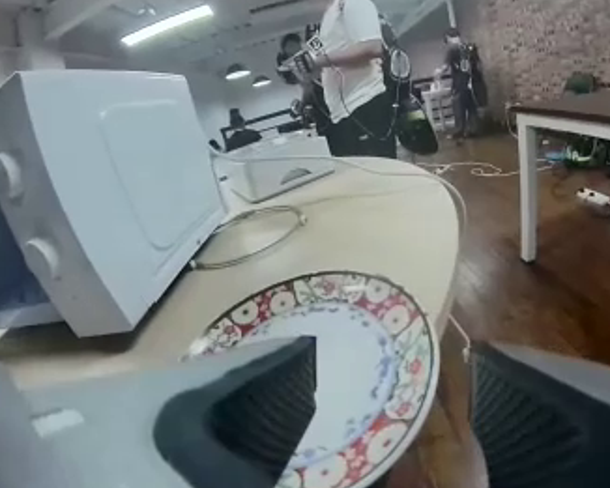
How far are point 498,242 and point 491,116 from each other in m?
3.193

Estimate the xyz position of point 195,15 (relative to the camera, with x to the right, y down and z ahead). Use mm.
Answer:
(-1363, -2412, 2593)

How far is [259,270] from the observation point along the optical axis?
1.018 feet

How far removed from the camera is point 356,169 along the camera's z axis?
55.1cm

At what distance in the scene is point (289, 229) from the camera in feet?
1.254

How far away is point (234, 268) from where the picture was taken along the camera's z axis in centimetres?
33.2

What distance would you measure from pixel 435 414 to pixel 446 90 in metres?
3.657

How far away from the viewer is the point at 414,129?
4.077 feet

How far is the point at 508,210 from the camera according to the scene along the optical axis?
1.393 m

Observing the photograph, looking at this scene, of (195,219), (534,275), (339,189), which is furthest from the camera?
(534,275)

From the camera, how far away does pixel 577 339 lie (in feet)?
2.026

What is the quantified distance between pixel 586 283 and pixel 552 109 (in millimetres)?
696

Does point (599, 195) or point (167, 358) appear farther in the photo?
point (599, 195)

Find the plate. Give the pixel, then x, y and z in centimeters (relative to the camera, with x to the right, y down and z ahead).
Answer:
(334, 373), at (1.4, 7.5, 16.1)

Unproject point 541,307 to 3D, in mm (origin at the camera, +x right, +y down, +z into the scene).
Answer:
(826, 262, 787)

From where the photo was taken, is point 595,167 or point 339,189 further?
point 595,167

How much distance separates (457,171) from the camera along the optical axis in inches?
86.95

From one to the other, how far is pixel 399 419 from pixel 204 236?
0.337m
